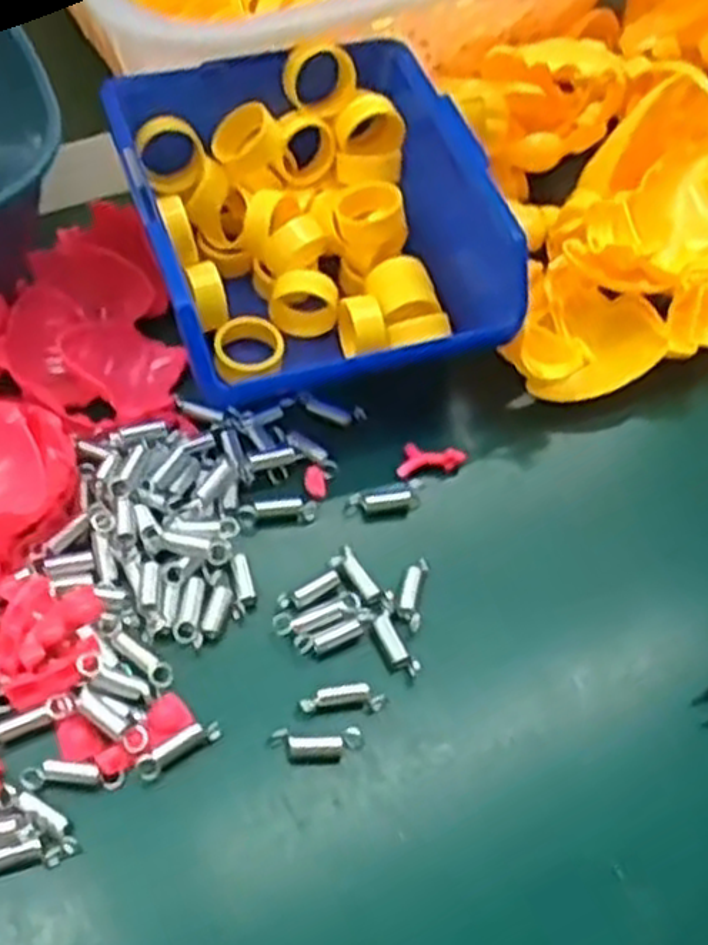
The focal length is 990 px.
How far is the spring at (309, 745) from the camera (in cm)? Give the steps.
Opposite edges: (267, 743), (363, 740)
Physical size ~ 2.8 cm
Apparent size = sqrt((363 - 267)**2 + (743 - 740)**2) = 96 px
Distance = focal length * physical size / apparent size = 990 * 2.8 / 96 = 28.9 cm
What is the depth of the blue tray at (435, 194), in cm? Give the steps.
Opposite edges: (150, 245), (489, 165)
Physical size ~ 12.7 cm
Apparent size = sqrt((489 - 150)**2 + (245 - 165)**2) = 348 px
Distance = focal length * physical size / apparent size = 990 * 12.7 / 348 = 36.1 cm
